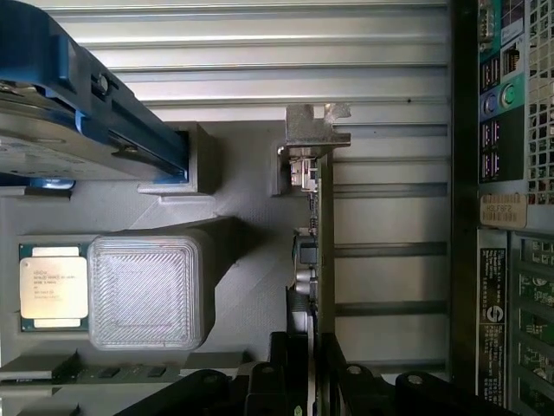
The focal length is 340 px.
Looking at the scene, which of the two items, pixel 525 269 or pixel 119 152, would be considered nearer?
pixel 119 152

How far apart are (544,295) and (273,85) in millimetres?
199

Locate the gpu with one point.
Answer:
[325, 217]

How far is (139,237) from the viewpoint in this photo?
0.264 feet

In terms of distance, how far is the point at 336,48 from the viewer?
22.0cm

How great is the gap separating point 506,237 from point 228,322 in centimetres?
18.0

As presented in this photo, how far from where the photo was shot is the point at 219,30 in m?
0.220

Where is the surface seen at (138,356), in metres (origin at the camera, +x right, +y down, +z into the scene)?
(-0.089, 0.093, 0.217)

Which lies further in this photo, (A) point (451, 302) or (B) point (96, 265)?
(A) point (451, 302)

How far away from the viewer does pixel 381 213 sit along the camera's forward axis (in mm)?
223

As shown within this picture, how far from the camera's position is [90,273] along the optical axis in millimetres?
80

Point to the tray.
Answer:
(251,287)

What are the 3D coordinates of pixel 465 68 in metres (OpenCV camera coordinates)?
(0.114, -0.087, 0.203)

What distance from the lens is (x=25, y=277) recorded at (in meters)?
0.204

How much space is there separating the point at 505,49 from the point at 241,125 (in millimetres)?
152

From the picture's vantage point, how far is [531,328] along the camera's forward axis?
194 mm

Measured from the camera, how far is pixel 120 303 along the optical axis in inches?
3.15

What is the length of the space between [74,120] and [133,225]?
13.4 cm

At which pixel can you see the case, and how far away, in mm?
[504, 218], 182 mm
